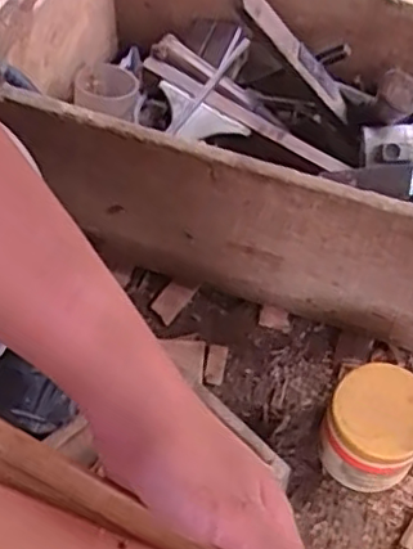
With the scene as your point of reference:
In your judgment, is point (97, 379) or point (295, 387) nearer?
point (97, 379)

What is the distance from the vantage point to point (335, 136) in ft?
3.078

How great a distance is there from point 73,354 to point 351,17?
0.694 m

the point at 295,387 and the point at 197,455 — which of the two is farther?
the point at 295,387

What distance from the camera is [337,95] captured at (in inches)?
35.38

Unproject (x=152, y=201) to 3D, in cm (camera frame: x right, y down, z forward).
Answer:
(-5.6, -7.6, 81.3)

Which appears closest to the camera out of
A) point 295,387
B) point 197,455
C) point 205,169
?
point 197,455

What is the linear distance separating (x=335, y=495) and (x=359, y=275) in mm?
228

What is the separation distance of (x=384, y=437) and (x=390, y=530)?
4.43 inches

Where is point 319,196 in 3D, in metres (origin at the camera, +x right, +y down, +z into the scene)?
(0.108, -0.074, 0.721)

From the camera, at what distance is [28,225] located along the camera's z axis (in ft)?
1.253

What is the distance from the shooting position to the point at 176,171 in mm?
764

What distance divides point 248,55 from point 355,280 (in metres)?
0.376

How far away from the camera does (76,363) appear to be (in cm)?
37.8

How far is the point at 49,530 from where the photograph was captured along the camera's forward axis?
39.3 cm

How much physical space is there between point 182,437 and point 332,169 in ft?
1.783

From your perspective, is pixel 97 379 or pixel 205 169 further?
pixel 205 169

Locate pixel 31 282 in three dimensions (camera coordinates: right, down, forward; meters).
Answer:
(-0.085, 0.004, 0.376)

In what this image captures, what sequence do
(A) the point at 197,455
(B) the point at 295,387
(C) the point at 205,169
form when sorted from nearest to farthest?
(A) the point at 197,455
(C) the point at 205,169
(B) the point at 295,387

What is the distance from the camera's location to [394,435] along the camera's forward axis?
2.239 feet

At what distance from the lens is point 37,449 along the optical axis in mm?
416

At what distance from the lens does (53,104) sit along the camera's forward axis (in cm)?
76.4

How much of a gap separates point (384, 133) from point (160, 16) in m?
0.357
